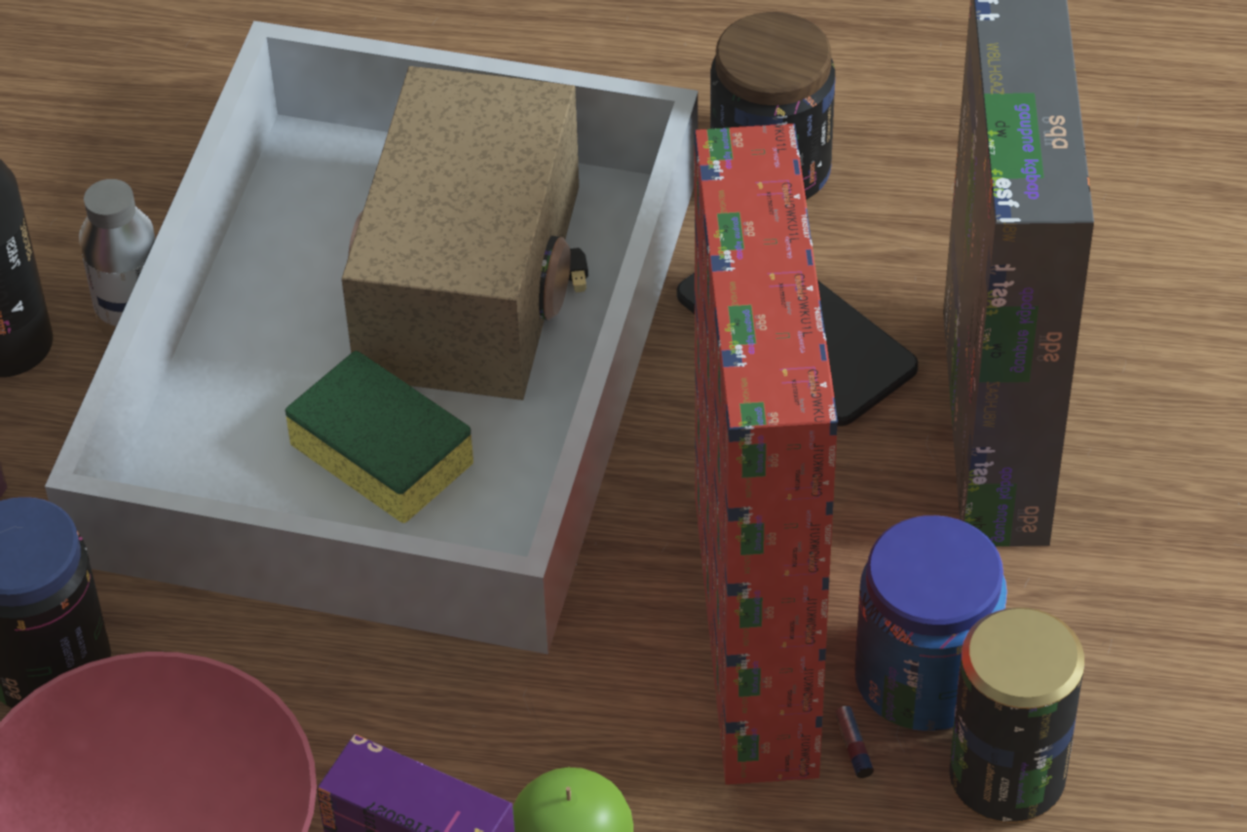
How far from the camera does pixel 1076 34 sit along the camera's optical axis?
2.214 meters

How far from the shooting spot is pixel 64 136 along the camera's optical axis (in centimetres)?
217.0

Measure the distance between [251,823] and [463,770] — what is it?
12.4 centimetres

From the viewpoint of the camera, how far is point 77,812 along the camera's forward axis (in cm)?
182.0

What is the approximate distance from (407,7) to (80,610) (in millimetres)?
600

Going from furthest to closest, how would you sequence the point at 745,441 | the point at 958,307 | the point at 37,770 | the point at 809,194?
1. the point at 809,194
2. the point at 958,307
3. the point at 37,770
4. the point at 745,441

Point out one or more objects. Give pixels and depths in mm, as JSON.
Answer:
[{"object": "jar", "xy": [777, 85], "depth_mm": 2033}, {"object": "bottle", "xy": [113, 248], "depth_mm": 1990}]

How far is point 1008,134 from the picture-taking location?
1757 mm

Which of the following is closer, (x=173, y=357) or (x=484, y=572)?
(x=484, y=572)

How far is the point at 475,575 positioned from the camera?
6.065 feet

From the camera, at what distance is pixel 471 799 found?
1622 millimetres

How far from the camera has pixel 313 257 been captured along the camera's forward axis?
2.092 metres

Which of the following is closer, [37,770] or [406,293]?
[37,770]

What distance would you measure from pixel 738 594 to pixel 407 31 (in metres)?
0.678

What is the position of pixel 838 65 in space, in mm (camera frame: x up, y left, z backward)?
(238, -146, -2199)

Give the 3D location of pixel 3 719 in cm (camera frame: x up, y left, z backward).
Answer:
(-16.8, 34.4, -179.1)

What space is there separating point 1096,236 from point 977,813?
0.455 m

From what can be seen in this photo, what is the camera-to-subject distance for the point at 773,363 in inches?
63.43
